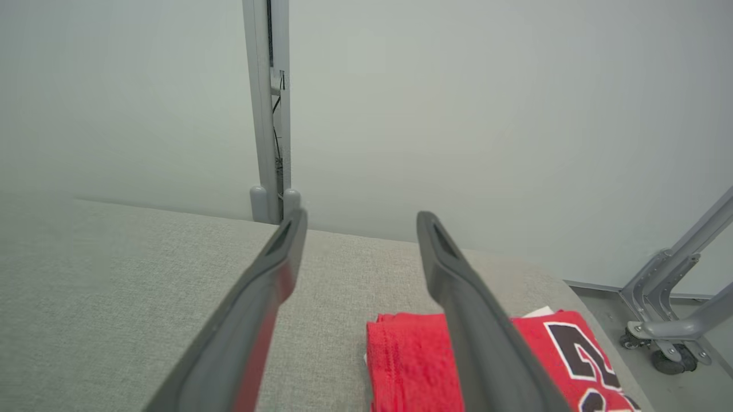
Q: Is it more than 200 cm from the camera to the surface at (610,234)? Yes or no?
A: no
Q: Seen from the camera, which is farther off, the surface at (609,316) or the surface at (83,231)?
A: the surface at (609,316)
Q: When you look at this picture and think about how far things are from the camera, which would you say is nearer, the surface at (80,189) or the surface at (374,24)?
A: the surface at (374,24)
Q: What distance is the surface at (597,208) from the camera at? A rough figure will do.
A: roughly 67 cm
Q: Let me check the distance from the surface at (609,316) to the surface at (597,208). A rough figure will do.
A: roughly 29 cm
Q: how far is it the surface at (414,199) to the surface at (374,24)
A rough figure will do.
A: roughly 37 cm
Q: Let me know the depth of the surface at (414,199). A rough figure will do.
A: roughly 67 cm
